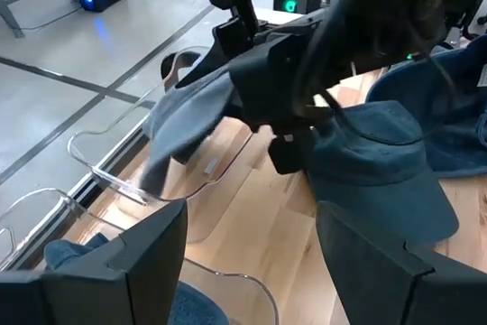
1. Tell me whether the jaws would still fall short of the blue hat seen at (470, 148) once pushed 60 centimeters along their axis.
No
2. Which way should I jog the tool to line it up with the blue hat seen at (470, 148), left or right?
right
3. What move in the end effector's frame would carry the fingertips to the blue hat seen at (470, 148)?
Right by 31.0 centimeters, then down by 5.6 centimeters, then forward by 27.7 centimeters
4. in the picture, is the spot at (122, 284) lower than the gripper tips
Yes
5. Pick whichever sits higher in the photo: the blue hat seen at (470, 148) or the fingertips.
The blue hat seen at (470, 148)
